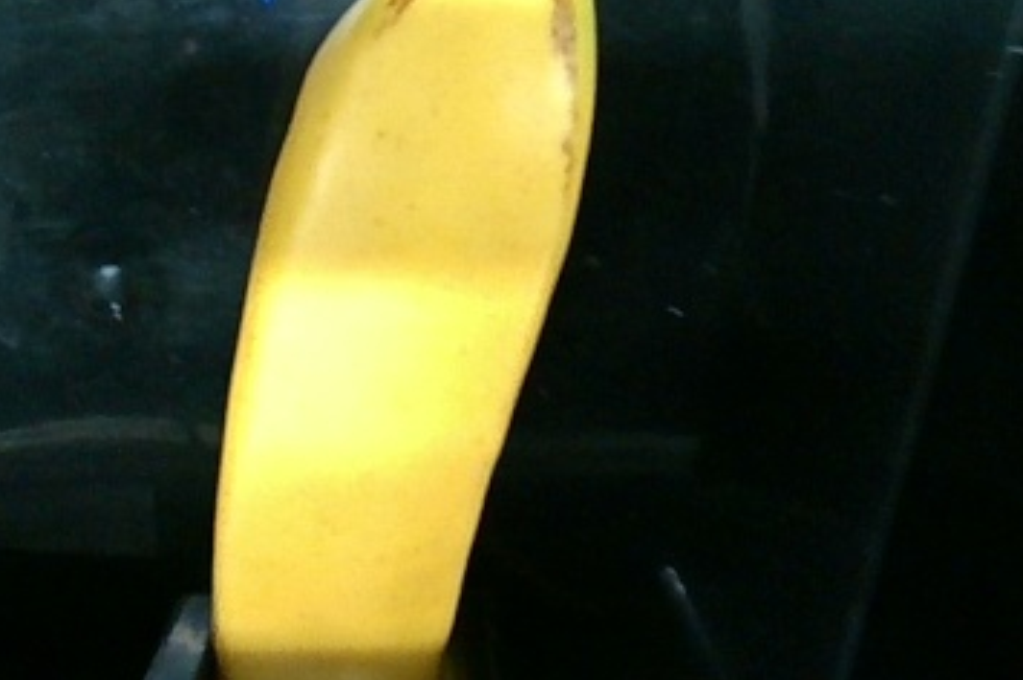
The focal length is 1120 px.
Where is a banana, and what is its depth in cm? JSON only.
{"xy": [427, 182], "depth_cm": 12.4}
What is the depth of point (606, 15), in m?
0.18
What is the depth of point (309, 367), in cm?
13.0
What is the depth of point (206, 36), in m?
0.18
